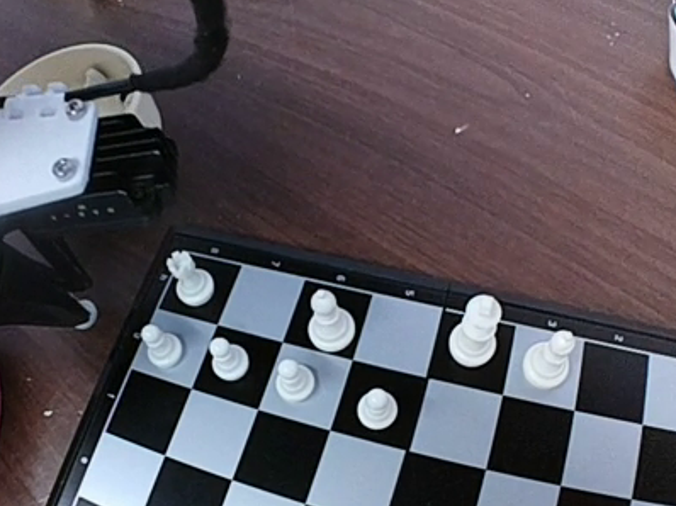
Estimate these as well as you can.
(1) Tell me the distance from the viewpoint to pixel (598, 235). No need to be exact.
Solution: 11 inches
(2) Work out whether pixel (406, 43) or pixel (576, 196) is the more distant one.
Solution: Pixel (406, 43)
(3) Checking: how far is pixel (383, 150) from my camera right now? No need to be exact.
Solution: 12 inches
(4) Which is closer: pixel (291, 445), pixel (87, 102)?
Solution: Pixel (87, 102)
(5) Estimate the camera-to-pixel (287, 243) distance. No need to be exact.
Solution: 11 inches
